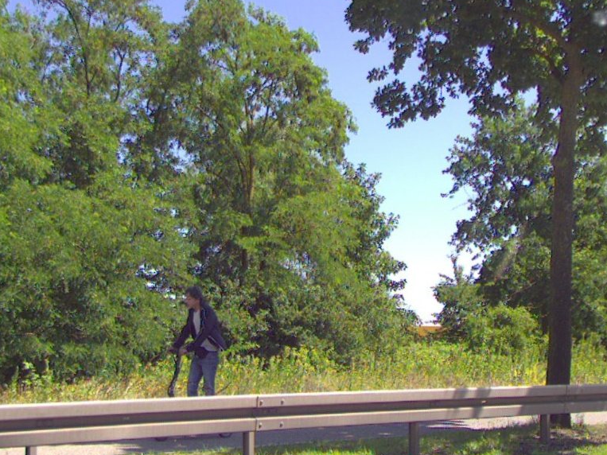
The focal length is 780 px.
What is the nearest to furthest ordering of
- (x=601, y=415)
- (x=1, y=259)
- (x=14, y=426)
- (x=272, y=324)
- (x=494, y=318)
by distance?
(x=14, y=426) → (x=601, y=415) → (x=1, y=259) → (x=272, y=324) → (x=494, y=318)

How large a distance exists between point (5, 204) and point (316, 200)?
10.1 meters

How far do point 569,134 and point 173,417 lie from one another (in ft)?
28.6

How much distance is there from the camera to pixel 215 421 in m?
6.42

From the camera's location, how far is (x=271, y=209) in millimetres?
22313

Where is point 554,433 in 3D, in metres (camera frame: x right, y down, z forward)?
(2.96, 2.35, 9.47)

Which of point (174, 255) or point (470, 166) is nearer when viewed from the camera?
point (174, 255)

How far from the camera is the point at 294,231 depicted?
24363 mm

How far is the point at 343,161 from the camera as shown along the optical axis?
101 ft

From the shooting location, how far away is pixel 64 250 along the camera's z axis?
15.1m

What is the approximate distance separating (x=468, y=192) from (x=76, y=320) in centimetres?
1885

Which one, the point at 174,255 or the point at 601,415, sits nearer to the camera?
the point at 601,415

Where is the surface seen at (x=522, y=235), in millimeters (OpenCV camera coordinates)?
(7442, 320, 28044)

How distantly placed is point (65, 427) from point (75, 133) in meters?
14.3

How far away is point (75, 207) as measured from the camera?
1566 cm

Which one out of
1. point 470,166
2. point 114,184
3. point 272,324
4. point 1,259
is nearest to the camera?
point 1,259

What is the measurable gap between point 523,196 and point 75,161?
17.3 m

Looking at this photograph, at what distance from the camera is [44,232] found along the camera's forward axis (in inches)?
581

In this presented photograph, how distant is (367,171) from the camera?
3072 centimetres

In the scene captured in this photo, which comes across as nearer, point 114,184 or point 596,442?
point 596,442

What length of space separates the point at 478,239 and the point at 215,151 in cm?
1381

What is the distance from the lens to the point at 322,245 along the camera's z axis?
87.1 feet

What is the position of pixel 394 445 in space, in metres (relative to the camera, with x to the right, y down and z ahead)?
(0.95, 2.24, 8.35)
